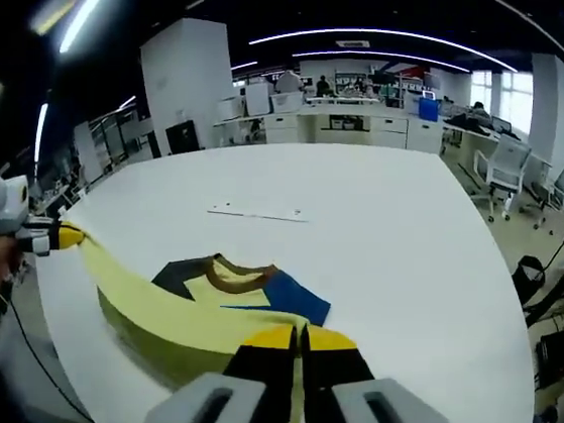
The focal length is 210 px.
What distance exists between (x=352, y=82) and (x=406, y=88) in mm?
1465

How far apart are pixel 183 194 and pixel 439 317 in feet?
2.568

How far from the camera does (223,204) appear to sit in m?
0.584

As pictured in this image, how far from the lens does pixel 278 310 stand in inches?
11.01

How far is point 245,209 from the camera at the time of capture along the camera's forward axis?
1.770 feet

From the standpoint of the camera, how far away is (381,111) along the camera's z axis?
6.955 ft

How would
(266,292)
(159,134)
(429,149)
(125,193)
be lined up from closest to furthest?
(266,292) < (125,193) < (429,149) < (159,134)

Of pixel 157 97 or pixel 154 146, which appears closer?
pixel 157 97

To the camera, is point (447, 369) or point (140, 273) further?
point (140, 273)

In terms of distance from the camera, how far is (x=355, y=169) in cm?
67.8

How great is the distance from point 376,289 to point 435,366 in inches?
6.08

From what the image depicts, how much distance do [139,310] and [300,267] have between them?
26.2cm

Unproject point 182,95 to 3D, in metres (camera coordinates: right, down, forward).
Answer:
(-1.385, -1.615, 2.391)

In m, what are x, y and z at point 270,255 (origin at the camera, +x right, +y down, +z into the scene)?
(-0.021, 0.081, 0.385)

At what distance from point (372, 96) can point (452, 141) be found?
2417 mm

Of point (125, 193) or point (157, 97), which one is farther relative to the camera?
point (157, 97)

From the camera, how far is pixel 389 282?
0.293 m

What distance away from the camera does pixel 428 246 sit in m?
0.338

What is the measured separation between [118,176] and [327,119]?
4210mm

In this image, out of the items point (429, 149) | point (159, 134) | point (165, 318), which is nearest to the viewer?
point (165, 318)

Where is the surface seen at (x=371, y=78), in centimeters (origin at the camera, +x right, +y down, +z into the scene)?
(234.4, -367.8, 458.8)

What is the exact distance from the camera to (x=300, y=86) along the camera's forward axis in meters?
3.607

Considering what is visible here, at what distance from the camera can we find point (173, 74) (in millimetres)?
2249
